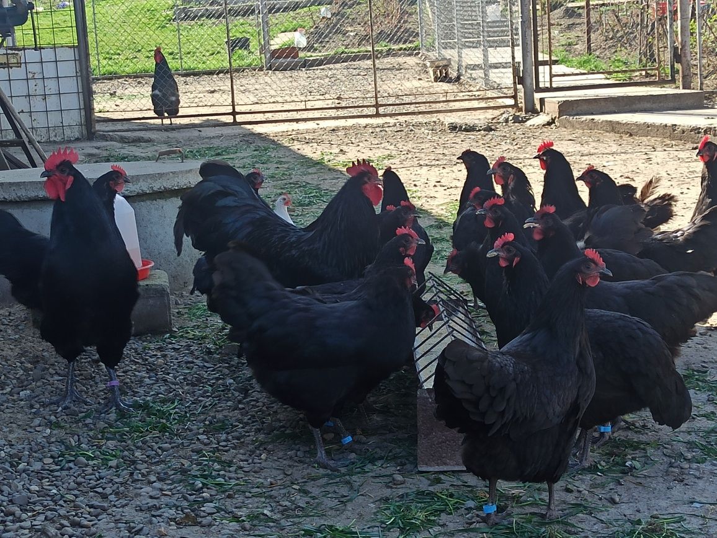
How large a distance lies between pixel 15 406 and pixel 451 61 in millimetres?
17194

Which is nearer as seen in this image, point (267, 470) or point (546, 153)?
point (267, 470)

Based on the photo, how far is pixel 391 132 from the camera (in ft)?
45.7

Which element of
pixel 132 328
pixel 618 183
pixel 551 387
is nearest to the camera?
pixel 551 387

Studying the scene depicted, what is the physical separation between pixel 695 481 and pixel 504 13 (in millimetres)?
15389

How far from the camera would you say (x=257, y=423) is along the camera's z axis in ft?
15.5

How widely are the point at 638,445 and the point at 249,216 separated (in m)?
2.88

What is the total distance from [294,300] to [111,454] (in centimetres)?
129

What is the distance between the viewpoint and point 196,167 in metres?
7.02

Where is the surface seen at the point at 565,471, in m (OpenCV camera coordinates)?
(1.01, 0.99, 3.97)

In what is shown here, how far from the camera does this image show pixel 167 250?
6.79m

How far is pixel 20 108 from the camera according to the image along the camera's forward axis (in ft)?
45.1

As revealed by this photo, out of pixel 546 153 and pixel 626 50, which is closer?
pixel 546 153

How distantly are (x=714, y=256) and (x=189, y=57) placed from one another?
22010 mm

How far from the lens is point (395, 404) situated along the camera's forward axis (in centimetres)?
492

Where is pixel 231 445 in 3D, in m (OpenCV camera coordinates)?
(-0.69, 0.97, 4.46)

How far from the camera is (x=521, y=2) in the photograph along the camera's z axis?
13.9 m

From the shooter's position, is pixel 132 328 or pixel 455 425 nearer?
pixel 455 425

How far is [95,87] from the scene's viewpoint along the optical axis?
21.4m

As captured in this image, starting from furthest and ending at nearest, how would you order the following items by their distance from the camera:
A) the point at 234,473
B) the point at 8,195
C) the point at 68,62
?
the point at 68,62, the point at 8,195, the point at 234,473

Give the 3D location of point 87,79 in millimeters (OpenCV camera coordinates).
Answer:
(-4522, -3168, 13609)

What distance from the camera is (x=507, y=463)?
350 cm

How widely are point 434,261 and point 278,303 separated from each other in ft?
11.1
